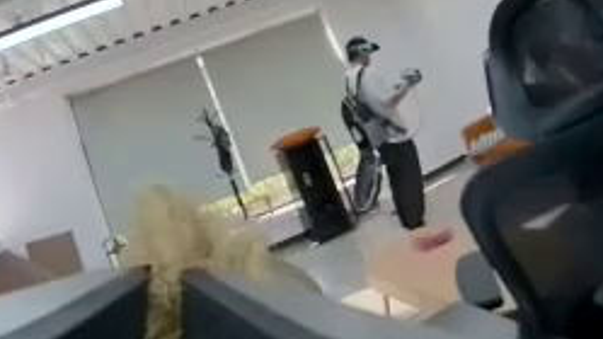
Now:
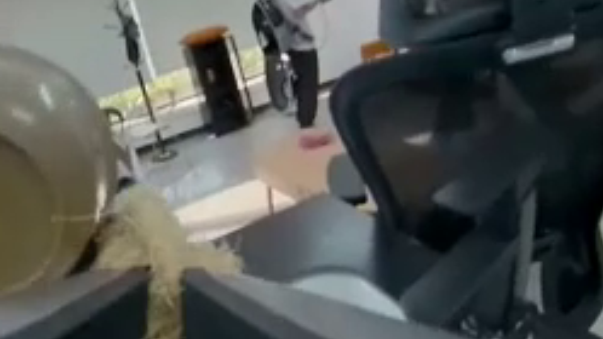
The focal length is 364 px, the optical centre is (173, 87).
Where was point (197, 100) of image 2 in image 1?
[295, 205]
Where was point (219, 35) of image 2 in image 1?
[311, 136]
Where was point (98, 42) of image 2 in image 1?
[190, 154]
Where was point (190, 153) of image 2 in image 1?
[291, 262]
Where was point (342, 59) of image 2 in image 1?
[444, 147]
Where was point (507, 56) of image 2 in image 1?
out of view
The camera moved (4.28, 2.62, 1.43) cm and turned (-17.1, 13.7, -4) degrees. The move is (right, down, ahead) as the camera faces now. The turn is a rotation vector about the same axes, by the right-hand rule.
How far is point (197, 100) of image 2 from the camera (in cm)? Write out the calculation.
In image 1: (295, 205)
Lens distortion: too large to triangulate
Depth ≈ 411.6 cm
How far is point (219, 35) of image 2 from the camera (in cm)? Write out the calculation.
In image 1: (311, 136)
Lens distortion: small
With the camera's turn undone = (311, 136) rotated by (17.1, -13.7, 4) degrees = (218, 33)
Disparity in y = 33 - 35 = -2 px, too small to triangulate
Depth ≈ 375.8 cm
